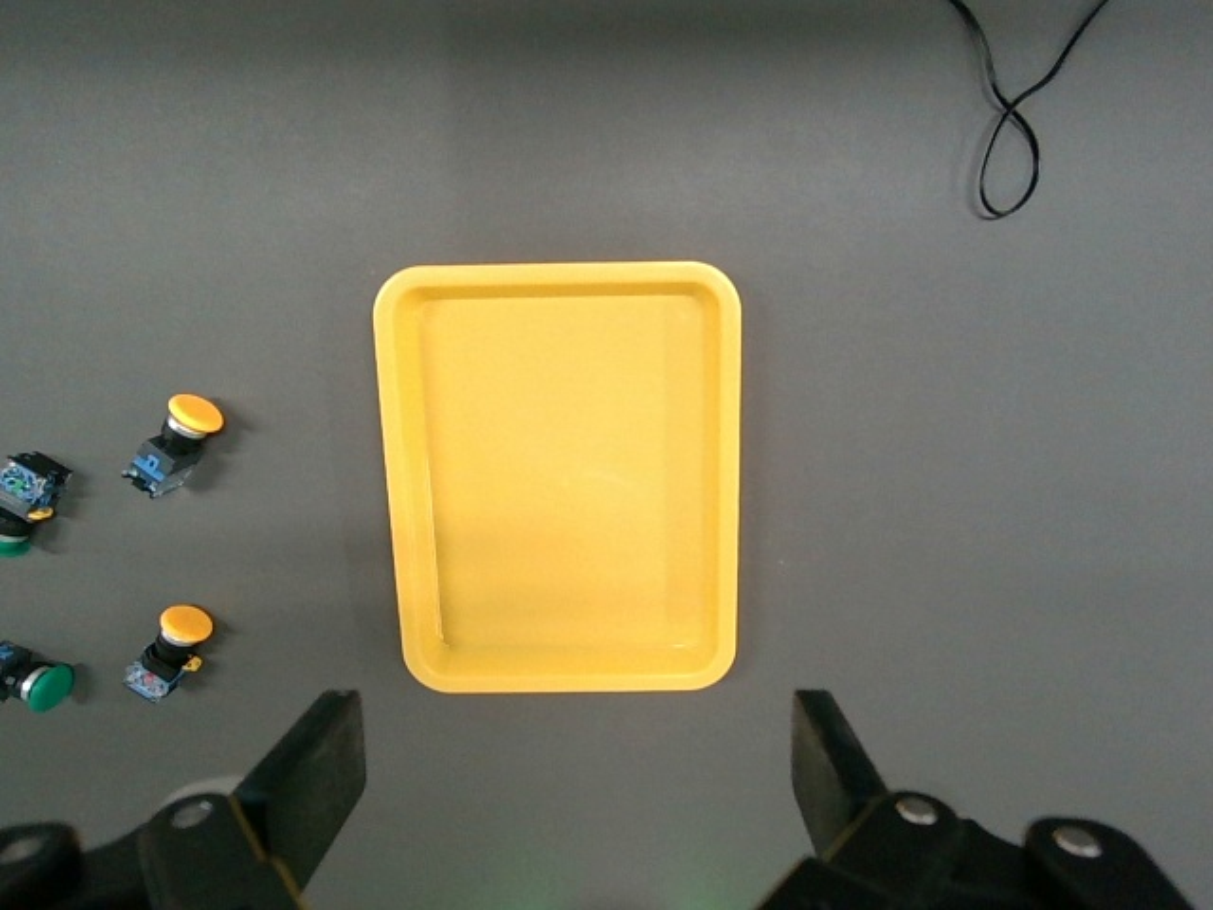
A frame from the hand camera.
Before I pick it up, is the yellow tray wider than 59 cm?
A. No B. Yes
A

How much distance separates the camera from the yellow tray?
A. 97.1 cm B. 56.6 cm
B

camera to the yellow button near 192,412 distance pls
A. 32.3 cm B. 19.1 cm C. 54.7 cm D. 92.5 cm
C

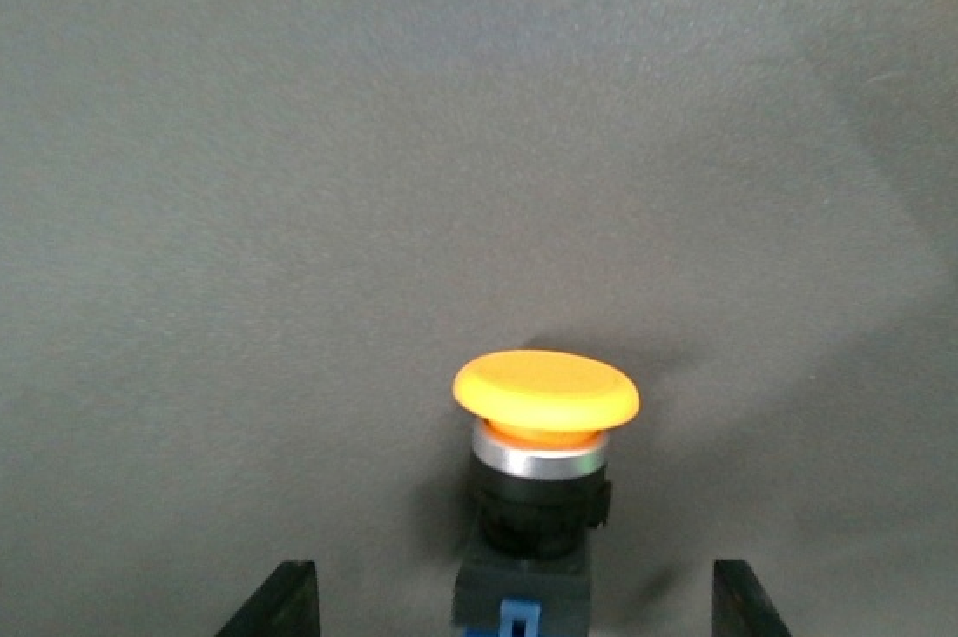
How much distance separates the camera from the yellow button?
A. 20.4 cm B. 13.6 cm C. 9.0 cm
B

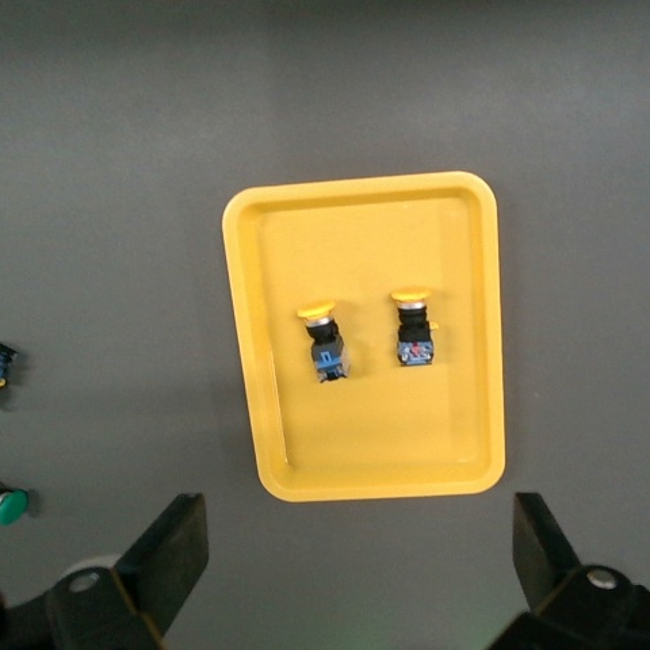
How much distance separates the camera from the yellow tray?
A. 58.0 cm B. 27.1 cm
A

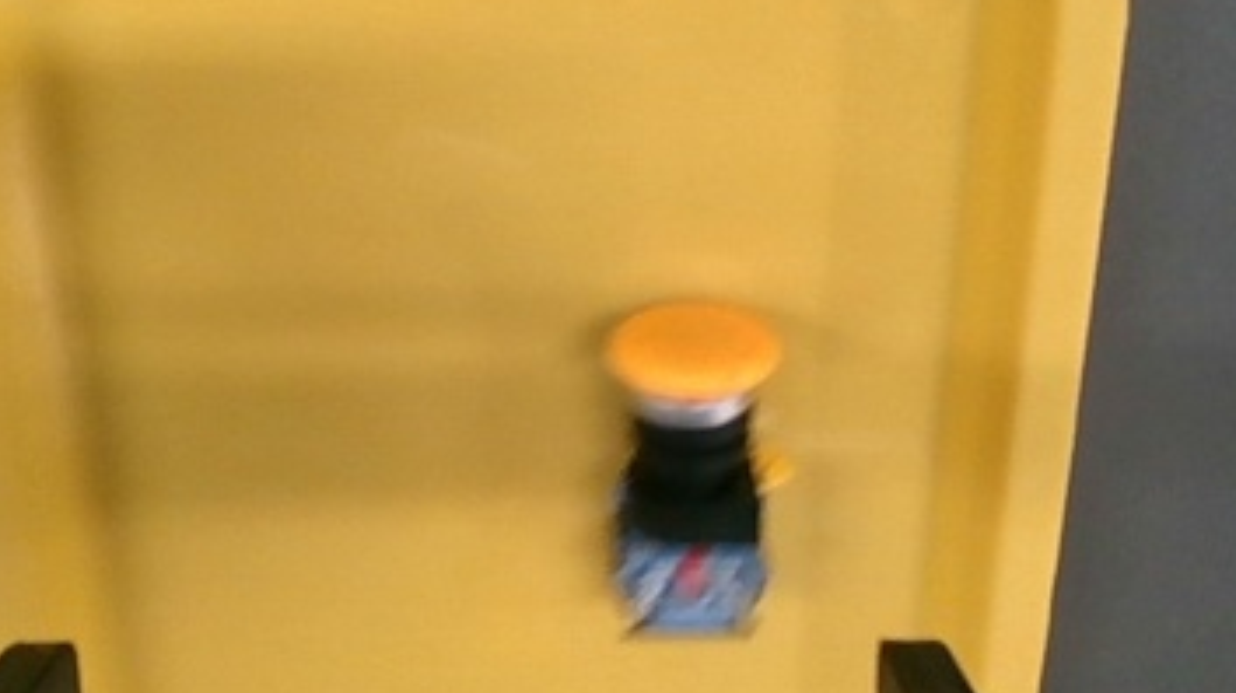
How much distance separates the camera from the yellow button near 691,348?
A. 31.2 cm B. 56.8 cm
A

